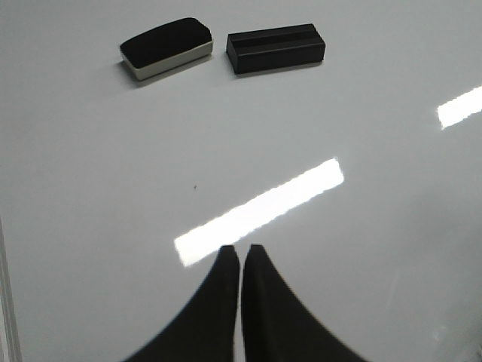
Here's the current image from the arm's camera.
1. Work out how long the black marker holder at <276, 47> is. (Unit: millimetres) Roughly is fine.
About 127 mm
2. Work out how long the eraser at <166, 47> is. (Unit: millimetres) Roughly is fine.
About 117 mm
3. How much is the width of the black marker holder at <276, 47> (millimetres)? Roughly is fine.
About 54 mm
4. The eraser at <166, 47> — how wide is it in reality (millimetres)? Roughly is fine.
About 59 mm
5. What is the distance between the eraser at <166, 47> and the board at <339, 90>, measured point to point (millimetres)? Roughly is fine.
About 227 mm
